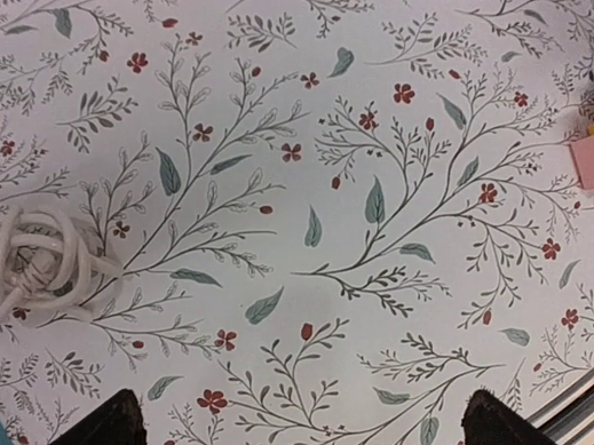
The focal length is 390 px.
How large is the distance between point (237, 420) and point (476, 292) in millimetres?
192

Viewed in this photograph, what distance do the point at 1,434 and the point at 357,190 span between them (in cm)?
35.0

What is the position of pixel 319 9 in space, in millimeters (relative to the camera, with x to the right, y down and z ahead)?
(17, -162, 267)

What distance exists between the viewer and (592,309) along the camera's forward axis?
0.26 metres

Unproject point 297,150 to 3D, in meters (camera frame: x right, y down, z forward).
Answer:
(0.000, -0.048, 0.259)

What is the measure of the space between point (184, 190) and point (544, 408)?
33.3 cm

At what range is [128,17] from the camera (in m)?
0.26

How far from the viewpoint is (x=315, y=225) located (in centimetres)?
25.6

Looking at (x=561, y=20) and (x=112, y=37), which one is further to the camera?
(x=561, y=20)

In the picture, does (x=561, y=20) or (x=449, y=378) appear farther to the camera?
(x=561, y=20)

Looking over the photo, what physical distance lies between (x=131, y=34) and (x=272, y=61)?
0.12 metres

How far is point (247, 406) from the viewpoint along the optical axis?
247 mm

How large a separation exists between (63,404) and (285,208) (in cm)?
22.7

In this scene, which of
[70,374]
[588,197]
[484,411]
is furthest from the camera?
[588,197]

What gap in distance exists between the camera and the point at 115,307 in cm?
24.7

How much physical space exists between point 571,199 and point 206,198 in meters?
0.29

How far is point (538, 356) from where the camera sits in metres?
0.26

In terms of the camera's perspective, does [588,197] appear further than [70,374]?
Yes

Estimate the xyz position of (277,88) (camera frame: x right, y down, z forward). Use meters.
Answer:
(-0.014, -0.093, 0.261)

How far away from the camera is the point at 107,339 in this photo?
0.804ft

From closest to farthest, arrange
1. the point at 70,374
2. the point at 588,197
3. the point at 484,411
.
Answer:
the point at 484,411, the point at 70,374, the point at 588,197

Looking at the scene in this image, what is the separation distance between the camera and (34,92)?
253 millimetres

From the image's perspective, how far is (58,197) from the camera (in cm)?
24.9
